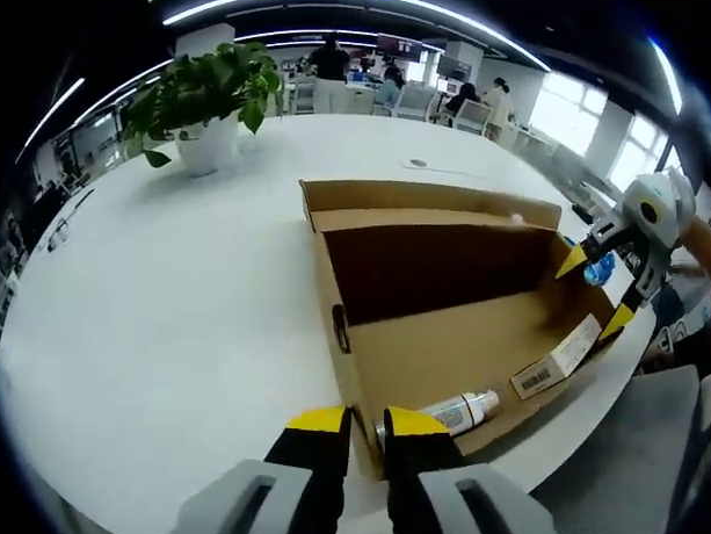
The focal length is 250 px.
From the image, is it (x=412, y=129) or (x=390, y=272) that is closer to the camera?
(x=390, y=272)

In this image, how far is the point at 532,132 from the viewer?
10.478 feet

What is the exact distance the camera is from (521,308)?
0.816 feet

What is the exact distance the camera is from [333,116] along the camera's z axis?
84.1cm

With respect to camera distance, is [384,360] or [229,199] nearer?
[384,360]

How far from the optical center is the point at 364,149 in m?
0.558

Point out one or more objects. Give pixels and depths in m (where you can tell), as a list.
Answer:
- tube (456, 410): 0.140 m
- white counter (160, 294): 0.221 m
- blue soft packet (599, 266)

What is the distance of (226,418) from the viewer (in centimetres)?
14.7

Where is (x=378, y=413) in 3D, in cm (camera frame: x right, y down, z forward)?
(1.7, 11.1, 16.1)

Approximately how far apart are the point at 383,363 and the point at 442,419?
0.232 ft

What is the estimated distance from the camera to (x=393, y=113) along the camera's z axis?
225.4cm

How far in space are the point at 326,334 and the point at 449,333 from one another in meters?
0.117

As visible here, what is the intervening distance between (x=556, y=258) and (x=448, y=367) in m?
0.206

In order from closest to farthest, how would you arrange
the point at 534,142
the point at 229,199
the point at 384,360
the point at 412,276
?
the point at 384,360, the point at 412,276, the point at 229,199, the point at 534,142

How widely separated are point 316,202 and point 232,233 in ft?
0.393

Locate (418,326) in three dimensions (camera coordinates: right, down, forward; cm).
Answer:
(5.9, 5.6, 22.0)

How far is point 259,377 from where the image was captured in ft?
0.577

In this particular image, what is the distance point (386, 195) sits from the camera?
0.325 m
